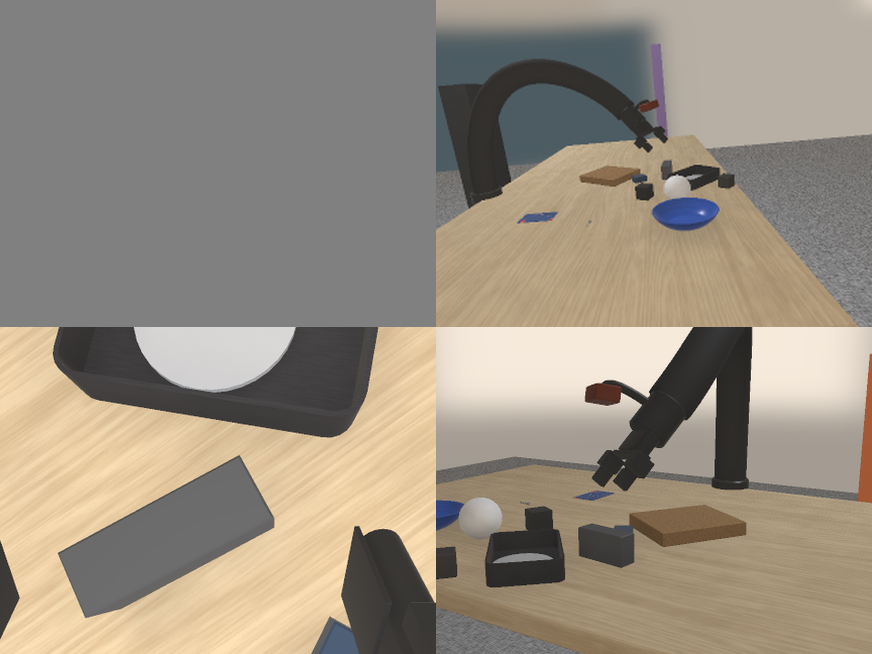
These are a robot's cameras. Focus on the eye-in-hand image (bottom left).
please estimate depth for the block near [166, 539]
Report lengths in mm. Reply in plain English.

The block near [166, 539] lies at roughly 181 mm from the camera.

What's the depth to the tray near [298, 377] (mm)? Reply in plain English.

Looking through the camera, the tray near [298, 377] is about 229 mm away.

Give me the range from the camera to the point at [427, 331]. Report lengths in mm. Reply in plain English.

The distance from the camera to the point at [427, 331] is 228 mm.

Depth to the point at [99, 354], please. Report lengths in mm. Reply in plain English.

The distance between the lens and the point at [99, 354] is 245 mm.

Is it more than 600 mm from the camera to the point at [4, 370]? True or false?

false

Depth estimate for the point at [208, 477], please. Report lengths in mm. Reply in plain English.

The depth at the point at [208, 477] is 183 mm.

